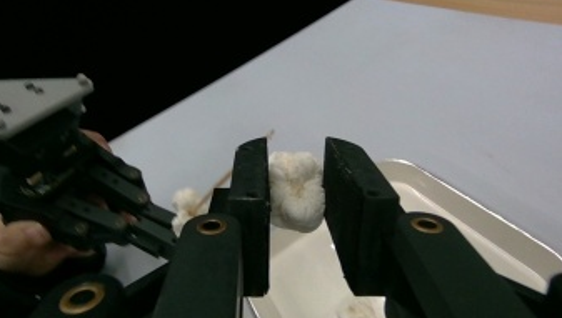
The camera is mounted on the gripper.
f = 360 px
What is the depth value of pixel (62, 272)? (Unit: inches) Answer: 10.5 in
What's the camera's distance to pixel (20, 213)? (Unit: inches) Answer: 8.6 in
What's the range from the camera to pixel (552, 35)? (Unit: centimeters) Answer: 34.7 cm
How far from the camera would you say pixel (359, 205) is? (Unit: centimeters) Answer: 7.6 cm
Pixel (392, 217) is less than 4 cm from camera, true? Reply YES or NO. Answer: NO
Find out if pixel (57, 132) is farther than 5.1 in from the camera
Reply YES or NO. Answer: YES
